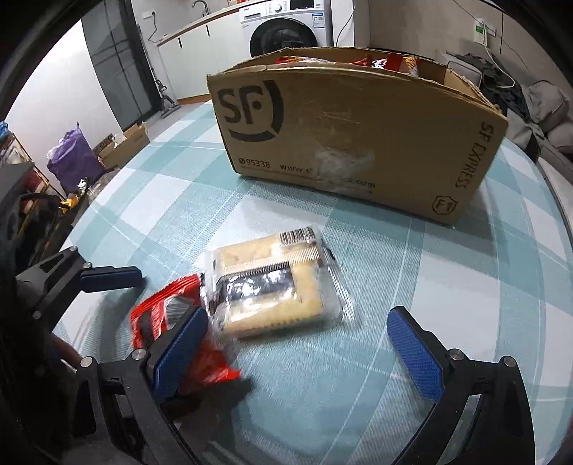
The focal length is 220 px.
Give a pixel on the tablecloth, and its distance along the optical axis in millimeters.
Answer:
(466, 286), 135 millimeters

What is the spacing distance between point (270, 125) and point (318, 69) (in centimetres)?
6.3

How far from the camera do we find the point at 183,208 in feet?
0.691

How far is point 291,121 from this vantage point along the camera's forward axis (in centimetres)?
14.3

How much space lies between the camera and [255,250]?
146 millimetres

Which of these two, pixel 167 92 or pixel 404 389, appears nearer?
pixel 404 389

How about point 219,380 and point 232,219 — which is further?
point 232,219

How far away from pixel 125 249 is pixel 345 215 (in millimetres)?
236

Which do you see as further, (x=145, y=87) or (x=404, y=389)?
(x=145, y=87)

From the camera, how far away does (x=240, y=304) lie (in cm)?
12.6

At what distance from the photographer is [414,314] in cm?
13.1

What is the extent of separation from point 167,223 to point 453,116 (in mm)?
263

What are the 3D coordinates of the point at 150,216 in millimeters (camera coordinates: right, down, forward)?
(-170, -36, 213)

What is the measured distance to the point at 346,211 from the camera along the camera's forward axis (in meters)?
0.185

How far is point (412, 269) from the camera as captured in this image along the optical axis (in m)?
0.150

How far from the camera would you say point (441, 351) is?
0.221 ft

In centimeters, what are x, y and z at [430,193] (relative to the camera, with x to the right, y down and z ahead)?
(10.5, -4.2, 14.6)

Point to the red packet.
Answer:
[165, 318]

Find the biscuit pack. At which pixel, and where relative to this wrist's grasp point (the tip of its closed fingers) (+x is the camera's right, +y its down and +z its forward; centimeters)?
(272, 290), offset (-1.5, -1.1, -0.1)

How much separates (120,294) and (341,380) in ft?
0.693
